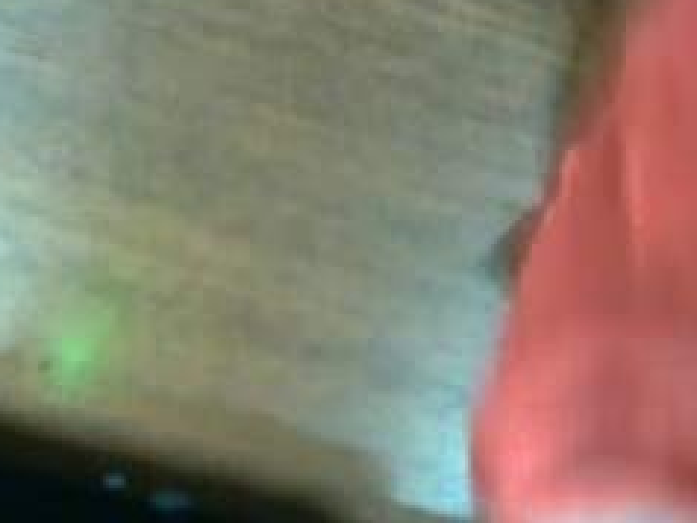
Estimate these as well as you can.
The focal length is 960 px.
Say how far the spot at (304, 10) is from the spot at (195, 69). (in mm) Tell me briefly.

roughly 22 mm

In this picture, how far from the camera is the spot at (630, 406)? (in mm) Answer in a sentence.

It's roughly 178 mm from the lens.

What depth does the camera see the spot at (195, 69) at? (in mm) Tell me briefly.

Looks like 162 mm.

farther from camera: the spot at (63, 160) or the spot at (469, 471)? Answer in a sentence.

The spot at (469, 471) is further.

